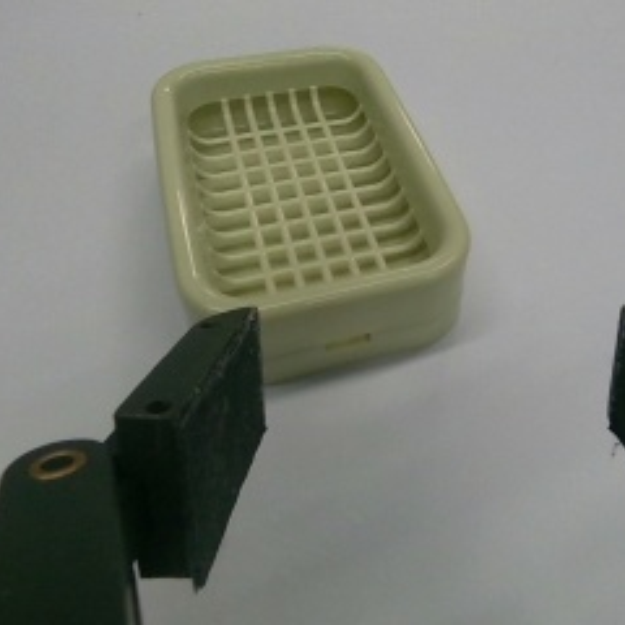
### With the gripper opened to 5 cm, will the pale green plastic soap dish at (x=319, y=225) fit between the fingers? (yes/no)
No

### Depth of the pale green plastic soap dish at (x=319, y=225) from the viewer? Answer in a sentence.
From the viewpoint of this photo, the pale green plastic soap dish at (x=319, y=225) is 7.4 in away.

